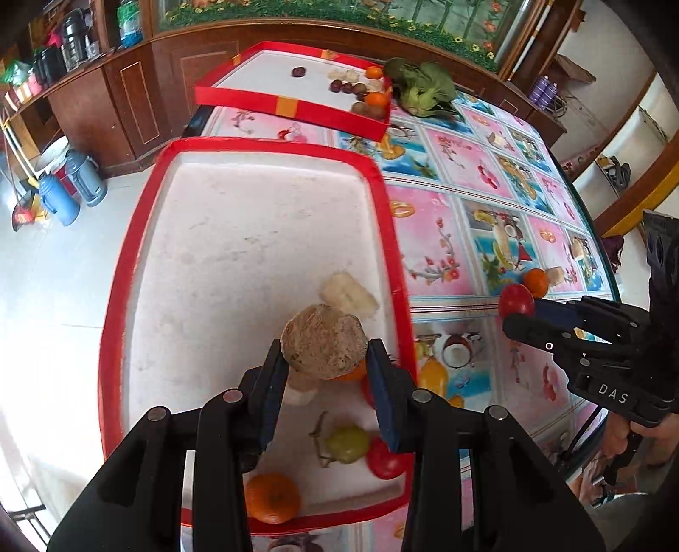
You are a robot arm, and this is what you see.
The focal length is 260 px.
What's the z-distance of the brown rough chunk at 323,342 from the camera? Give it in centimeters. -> I'd estimate 10.4 cm.
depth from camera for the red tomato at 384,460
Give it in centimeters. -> Around 13.2 cm.
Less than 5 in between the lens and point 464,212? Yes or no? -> no
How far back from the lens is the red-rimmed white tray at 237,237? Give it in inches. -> Its depth is about 7.8 in.
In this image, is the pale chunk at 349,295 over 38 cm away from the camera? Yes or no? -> no
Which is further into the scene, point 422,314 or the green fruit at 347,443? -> The farther one is point 422,314.
